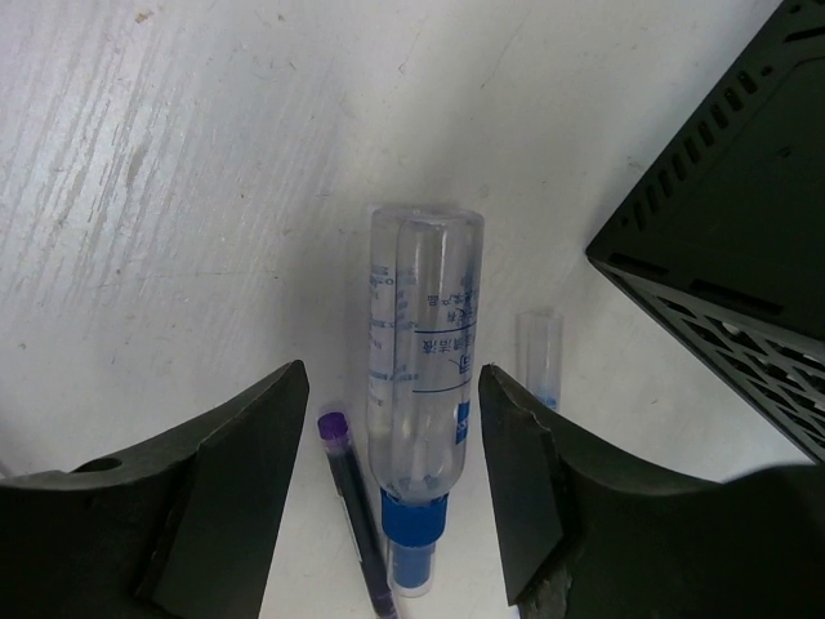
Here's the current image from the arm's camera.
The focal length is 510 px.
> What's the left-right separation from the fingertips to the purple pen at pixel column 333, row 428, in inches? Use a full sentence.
The left-right offset of the purple pen at pixel column 333, row 428 with respect to the end effector is 0.8 in to the left.
